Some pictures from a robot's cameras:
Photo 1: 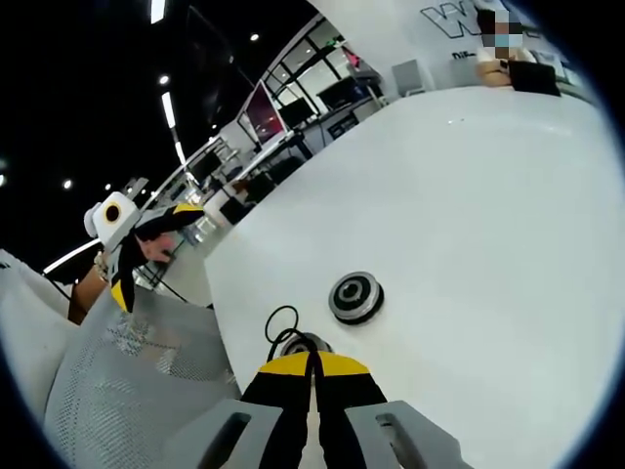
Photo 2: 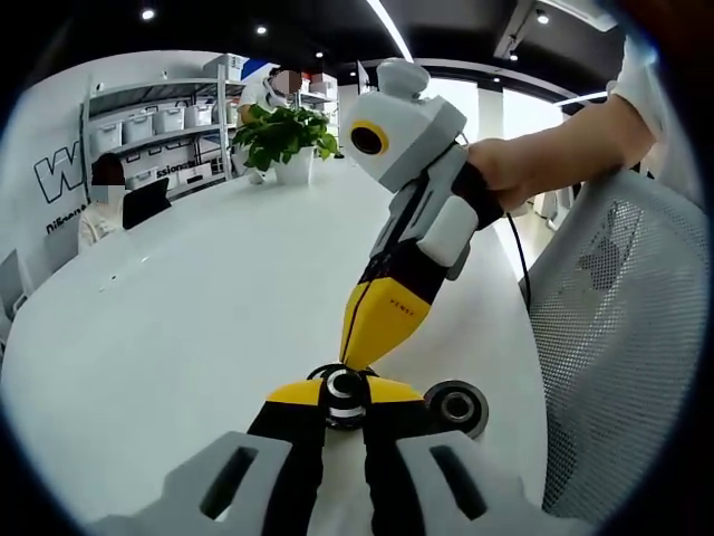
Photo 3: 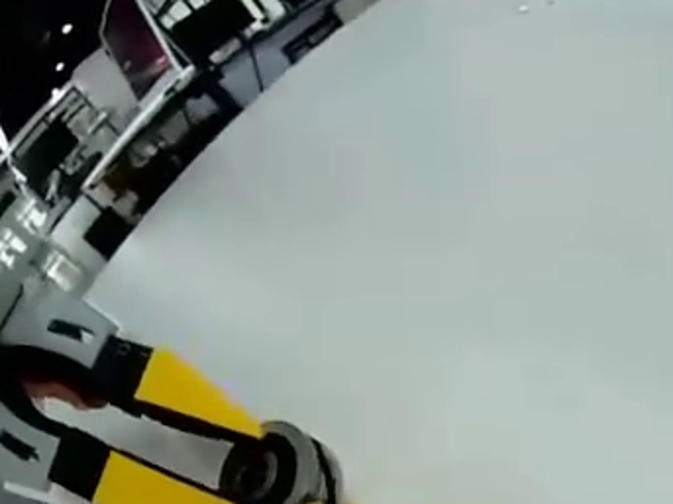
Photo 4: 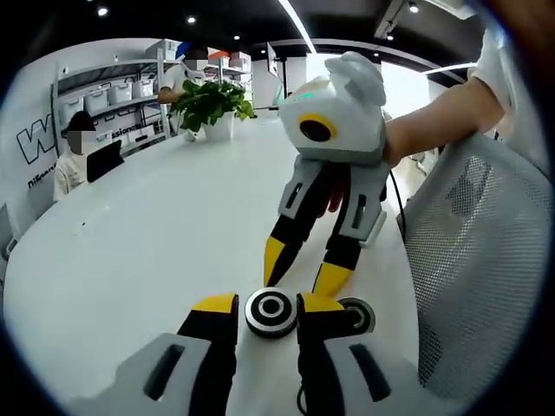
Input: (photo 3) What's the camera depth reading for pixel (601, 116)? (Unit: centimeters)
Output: About 17.4 centimeters
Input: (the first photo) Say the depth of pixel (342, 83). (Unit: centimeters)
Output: About 216.5 centimeters
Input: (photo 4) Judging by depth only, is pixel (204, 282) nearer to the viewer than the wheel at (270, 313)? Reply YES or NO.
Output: NO
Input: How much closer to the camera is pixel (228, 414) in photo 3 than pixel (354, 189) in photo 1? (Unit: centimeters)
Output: 18.9 centimeters
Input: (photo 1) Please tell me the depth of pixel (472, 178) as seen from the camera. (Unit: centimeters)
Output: About 18.1 centimeters
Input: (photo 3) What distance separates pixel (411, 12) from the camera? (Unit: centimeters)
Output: About 55.5 centimeters
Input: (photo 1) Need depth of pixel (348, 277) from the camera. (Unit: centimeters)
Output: About 16.8 centimeters
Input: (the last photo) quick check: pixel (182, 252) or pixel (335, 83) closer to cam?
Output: Pixel (335, 83)
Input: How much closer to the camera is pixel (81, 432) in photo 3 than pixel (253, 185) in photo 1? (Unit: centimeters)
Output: 328.0 centimeters
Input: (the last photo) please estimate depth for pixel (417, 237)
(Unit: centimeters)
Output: About 19.7 centimeters
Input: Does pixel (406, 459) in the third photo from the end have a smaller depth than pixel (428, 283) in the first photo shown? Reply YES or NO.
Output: YES
